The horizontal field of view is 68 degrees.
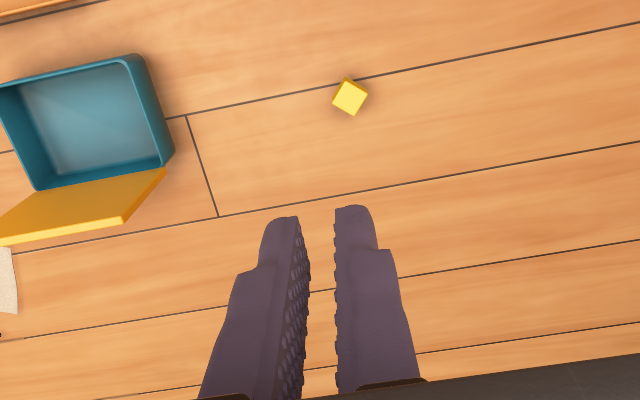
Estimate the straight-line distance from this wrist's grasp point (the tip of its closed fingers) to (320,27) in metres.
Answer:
0.350

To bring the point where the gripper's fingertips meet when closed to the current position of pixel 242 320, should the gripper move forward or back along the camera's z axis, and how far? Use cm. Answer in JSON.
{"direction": "back", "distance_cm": 4.8}

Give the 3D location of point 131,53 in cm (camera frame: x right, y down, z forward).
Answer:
(-18.1, -14.1, 46.0)

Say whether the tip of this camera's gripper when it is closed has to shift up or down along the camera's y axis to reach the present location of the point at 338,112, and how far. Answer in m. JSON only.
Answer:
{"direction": "up", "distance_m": 0.102}

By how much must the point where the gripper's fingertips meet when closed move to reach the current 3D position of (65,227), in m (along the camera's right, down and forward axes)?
(-0.200, 0.009, 0.223)

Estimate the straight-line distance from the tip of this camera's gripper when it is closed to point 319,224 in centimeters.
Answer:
39.1

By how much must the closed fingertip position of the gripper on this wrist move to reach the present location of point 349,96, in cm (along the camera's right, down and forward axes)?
(2.7, -11.1, 30.3)

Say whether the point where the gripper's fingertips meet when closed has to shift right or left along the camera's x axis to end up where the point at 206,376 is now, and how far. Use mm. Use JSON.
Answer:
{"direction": "left", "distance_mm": 22}

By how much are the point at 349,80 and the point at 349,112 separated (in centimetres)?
3.1

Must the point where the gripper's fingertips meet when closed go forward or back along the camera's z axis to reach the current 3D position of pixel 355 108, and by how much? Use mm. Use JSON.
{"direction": "forward", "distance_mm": 308}

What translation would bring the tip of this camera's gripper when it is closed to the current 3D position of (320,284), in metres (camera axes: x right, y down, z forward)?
(0.000, 0.090, 0.424)

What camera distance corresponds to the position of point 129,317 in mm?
603

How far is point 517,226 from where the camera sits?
539mm

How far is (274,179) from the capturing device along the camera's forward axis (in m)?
0.521

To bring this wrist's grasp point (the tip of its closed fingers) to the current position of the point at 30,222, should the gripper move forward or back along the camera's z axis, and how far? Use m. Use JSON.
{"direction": "forward", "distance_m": 0.247}

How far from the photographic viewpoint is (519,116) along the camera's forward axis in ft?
1.597

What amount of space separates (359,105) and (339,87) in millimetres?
27

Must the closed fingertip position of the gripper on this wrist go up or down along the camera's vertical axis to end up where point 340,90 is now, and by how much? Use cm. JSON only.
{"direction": "up", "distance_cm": 11.6}

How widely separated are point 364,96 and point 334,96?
3.0cm

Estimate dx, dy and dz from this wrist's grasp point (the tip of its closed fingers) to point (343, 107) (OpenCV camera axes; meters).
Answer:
(0.022, -0.101, 0.308)
